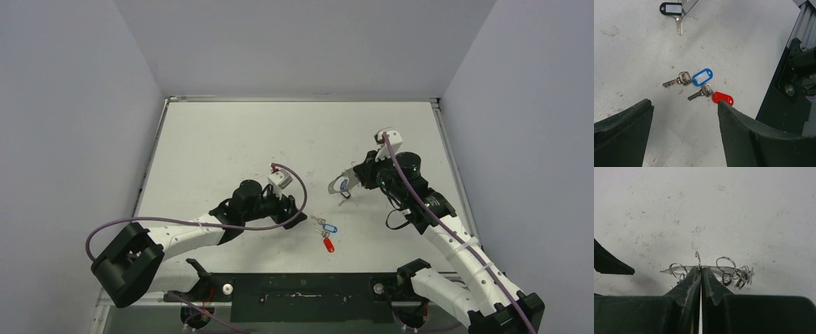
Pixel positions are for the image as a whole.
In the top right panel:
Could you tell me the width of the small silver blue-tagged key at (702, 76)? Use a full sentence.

The real width of the small silver blue-tagged key at (702, 76) is roughly 22 mm.

